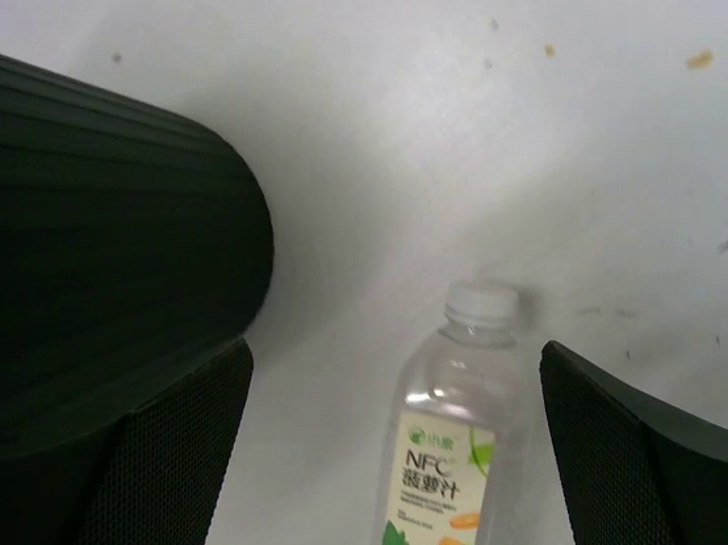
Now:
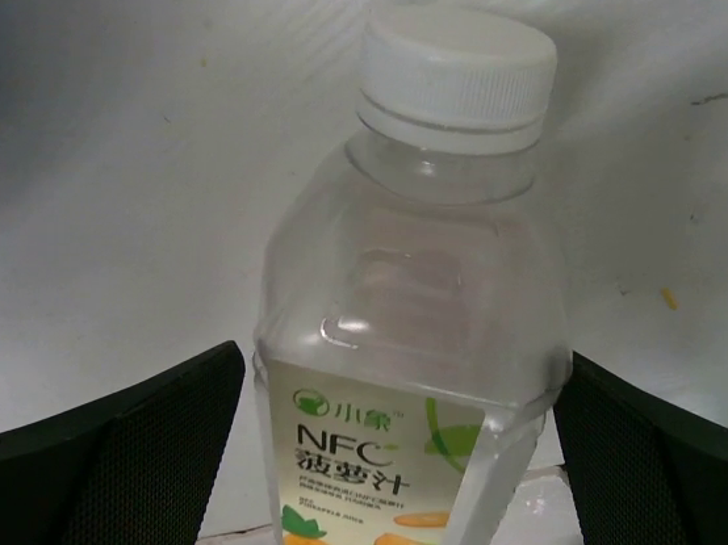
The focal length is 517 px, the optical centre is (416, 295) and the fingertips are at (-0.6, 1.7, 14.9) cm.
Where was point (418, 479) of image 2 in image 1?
[464, 485]
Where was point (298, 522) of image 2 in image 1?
[394, 536]
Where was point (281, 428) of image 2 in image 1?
[399, 455]
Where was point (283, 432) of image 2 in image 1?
[399, 457]
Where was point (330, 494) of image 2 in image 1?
[417, 504]
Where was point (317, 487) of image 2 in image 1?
[410, 500]
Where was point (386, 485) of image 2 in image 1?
[448, 491]
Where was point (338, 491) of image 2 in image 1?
[421, 501]
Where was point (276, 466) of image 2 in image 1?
[388, 489]
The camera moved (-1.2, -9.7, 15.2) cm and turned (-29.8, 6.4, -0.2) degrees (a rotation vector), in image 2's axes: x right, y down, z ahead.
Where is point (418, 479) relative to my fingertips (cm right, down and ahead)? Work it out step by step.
Same point in image 1: (464, 485)
Lens distortion: small
With the camera's turn undone = (464, 485) rotated by (29.8, -6.4, 0.2) degrees = (404, 207)
Disparity in y = 207 - 479 = -272 px
Pixels from centre = 207 - 295 = -88 px
Depth = (focal length * move down - pixels from centre * move ahead) / disparity = (517 * (-9.7) - (-88) * 15.2) / (-272) = (-5014.9 - (-1337.6)) / (-272) = -3677.3 / (-272) = 13.5 cm
Right of the camera = (x - centre x) * depth / focal length = (418 - 416) * 13.5 / 517 = 0.1 cm
Down from the camera = (y - centre y) * depth / focal length = (479 - 295) * 13.5 / 517 = 4.8 cm
From the fingertips = (right, down, depth) - fingertips = (0.1, 4.8, 13.5) - (-0.6, 1.7, 14.9) = (0.7, 3.1, -1.4) cm
Between the fingers? maybe
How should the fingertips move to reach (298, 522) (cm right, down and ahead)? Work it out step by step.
Same point in image 1: (394, 536)
Lens distortion: small
With the camera's turn undone = (394, 536) rotated by (29.8, -6.4, 0.2) degrees = (339, 252)
Disparity in y = 252 - 522 = -270 px
Pixels from centre = 252 - 295 = -43 px
Depth = (focal length * move down - pixels from centre * move ahead) / disparity = (517 * (-9.7) - (-43) * 15.2) / (-270) = (-5014.9 - (-653.6)) / (-270) = -4361.3 / (-270) = 16.2 cm
Right of the camera = (x - centre x) * depth / focal length = (298 - 416) * 16.2 / 517 = -3.7 cm
Down from the camera = (y - centre y) * depth / focal length = (522 - 295) * 16.2 / 517 = 7.1 cm
From the fingertips = (right, down, depth) - fingertips = (-3.7, 7.1, 16.2) - (-0.6, 1.7, 14.9) = (-3.1, 5.4, 1.3) cm
Between the fingers? no
